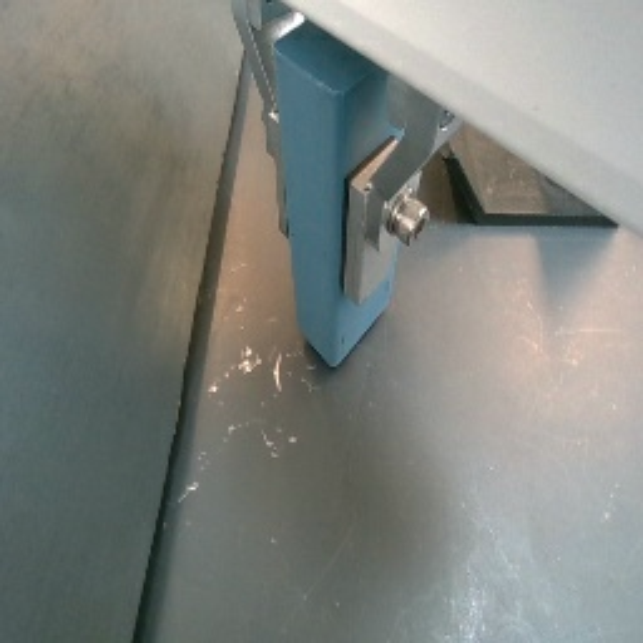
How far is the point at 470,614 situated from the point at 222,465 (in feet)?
0.34

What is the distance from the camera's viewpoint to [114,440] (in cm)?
14.3

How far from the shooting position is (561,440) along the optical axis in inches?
6.50

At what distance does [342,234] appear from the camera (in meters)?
0.14

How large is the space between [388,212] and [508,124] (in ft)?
0.19

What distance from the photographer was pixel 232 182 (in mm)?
239

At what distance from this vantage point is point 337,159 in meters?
0.11

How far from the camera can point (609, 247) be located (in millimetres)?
210

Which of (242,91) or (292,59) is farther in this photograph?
(242,91)

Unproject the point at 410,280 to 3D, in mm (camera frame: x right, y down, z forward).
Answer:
(50, -16, 204)

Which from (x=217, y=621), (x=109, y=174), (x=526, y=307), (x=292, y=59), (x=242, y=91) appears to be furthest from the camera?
(x=242, y=91)

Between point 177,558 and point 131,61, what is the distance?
18.4cm

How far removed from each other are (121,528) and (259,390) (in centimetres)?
6.8

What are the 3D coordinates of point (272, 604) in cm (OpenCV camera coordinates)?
(-1.5, 7.7, 14.2)

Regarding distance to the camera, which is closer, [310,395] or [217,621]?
[217,621]

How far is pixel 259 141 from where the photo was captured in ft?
0.83

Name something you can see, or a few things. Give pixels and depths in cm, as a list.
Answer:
- grey floor [455,503]: 15.5 cm

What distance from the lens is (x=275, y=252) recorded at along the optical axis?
214 mm
